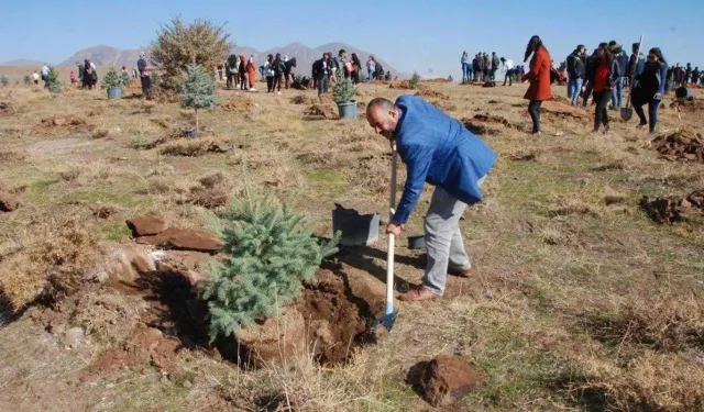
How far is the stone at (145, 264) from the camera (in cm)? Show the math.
Edge pixels: (132, 260), (156, 268)
Actual span ≈ 21.9 cm
Span in the image = sqrt((156 - 132)^2 + (268 - 260)^2) = 25 px
Focal length ≈ 510 px
Depth = focal length * actual span / span in the image = 510 * 21.9 / 25 = 446.8 cm
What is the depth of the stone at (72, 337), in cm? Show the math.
Edge pixels: (74, 327), (74, 348)
Actual span ≈ 15.7 cm
Span in the image = 348 - 327 = 21 px
Depth = focal length * actual span / span in the image = 510 * 15.7 / 21 = 381.3 cm
